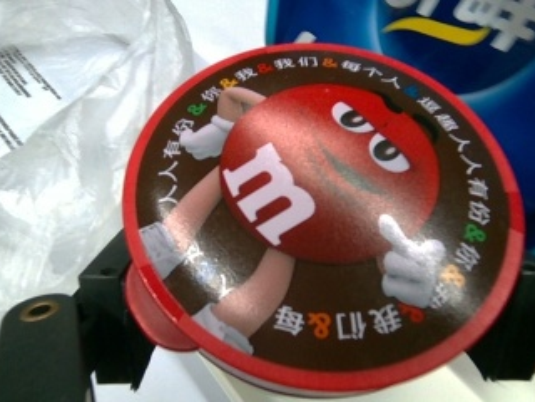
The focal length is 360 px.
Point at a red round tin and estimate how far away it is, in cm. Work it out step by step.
Location: (323, 218)
Endpoints: (124, 219), (522, 219)
Size in the image = 522 - 124 = 398 px
Real size ≈ 5.5 cm
Distance from the camera = focal length · real size / size in the image = 360 · 5.5 / 398 = 5.0 cm
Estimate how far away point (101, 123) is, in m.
0.204
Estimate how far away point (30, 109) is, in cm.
32.8
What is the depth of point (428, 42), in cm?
13.1
